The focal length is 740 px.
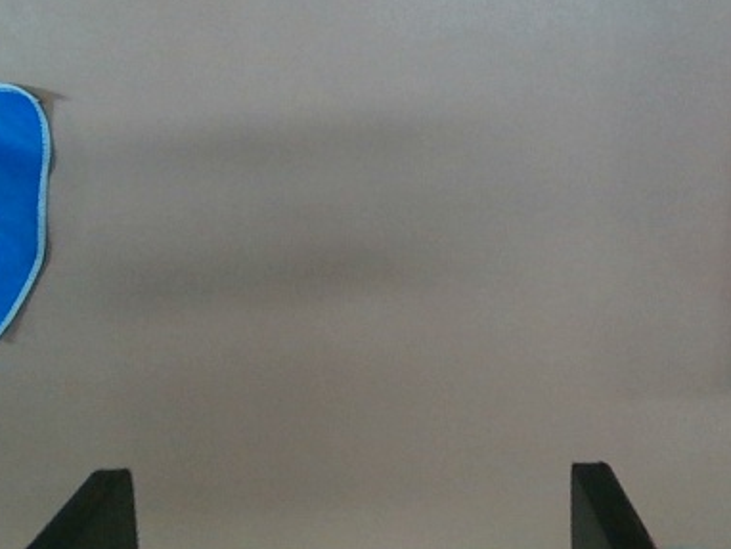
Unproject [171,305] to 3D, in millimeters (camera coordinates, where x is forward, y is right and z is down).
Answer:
(629, -160, 24)

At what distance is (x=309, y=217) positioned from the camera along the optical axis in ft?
1.944

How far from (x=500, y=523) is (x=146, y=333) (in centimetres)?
34.8

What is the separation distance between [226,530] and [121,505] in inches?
22.93

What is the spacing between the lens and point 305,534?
68.9cm

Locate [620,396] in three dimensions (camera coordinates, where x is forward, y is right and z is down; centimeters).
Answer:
(61.6, 21.3, 10.2)

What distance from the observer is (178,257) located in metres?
0.615

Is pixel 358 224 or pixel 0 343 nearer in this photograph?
pixel 358 224

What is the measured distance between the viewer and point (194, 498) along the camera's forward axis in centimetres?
68.8

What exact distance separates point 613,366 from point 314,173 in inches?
11.43

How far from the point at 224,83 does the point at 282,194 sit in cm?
9.6

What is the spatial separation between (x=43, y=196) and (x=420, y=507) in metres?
0.413

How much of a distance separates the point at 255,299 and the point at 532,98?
0.275 metres

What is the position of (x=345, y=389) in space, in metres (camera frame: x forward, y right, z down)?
(0.638, -0.016, 0.096)

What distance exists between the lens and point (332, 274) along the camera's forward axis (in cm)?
60.6

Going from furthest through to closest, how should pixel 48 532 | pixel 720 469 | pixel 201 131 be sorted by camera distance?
pixel 720 469 → pixel 201 131 → pixel 48 532

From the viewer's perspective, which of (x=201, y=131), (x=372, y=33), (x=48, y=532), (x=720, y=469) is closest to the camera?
(x=48, y=532)

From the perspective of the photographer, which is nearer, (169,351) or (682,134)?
(682,134)

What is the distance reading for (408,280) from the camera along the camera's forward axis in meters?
0.601

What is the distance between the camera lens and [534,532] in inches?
26.23

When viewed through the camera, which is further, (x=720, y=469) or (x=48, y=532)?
(x=720, y=469)

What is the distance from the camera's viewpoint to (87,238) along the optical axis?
0.617m

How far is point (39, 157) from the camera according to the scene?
0.592 m
